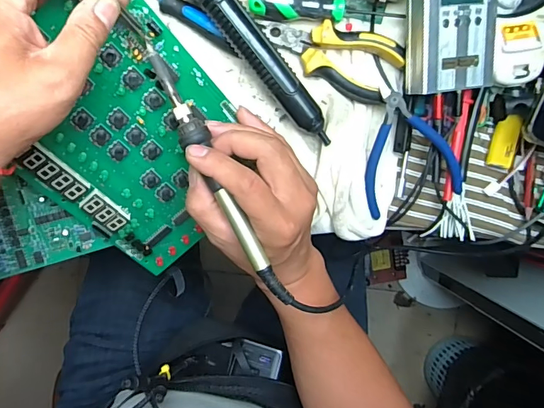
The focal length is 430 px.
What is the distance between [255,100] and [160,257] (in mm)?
169

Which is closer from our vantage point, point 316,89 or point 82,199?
point 82,199

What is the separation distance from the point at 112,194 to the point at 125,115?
0.07 m

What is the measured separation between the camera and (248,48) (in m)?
0.34

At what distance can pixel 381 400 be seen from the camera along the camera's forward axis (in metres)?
0.39

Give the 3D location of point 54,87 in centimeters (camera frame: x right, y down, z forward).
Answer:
(-11.9, -6.4, 22.4)

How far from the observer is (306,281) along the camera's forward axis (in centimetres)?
36.5

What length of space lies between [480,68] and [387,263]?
70.7 cm

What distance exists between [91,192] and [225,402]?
23.9cm

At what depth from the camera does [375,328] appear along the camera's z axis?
1.15 meters

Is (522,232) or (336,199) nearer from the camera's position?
(336,199)

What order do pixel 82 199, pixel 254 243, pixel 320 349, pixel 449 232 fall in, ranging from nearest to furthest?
pixel 254 243 → pixel 82 199 → pixel 320 349 → pixel 449 232

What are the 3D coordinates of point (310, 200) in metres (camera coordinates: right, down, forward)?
(0.027, -0.003, 0.314)

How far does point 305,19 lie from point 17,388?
1.13m

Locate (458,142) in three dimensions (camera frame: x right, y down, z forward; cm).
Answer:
(16.5, -5.5, 40.1)

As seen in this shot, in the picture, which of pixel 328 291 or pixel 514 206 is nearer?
pixel 328 291

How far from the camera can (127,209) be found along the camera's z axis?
1.180ft

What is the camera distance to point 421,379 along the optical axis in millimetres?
1179

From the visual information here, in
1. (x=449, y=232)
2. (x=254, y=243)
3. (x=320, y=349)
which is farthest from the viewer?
(x=449, y=232)

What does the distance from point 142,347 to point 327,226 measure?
27.4 cm

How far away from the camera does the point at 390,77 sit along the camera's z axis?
1.278 feet

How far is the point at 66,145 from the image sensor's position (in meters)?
0.31

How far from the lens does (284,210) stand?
0.30m
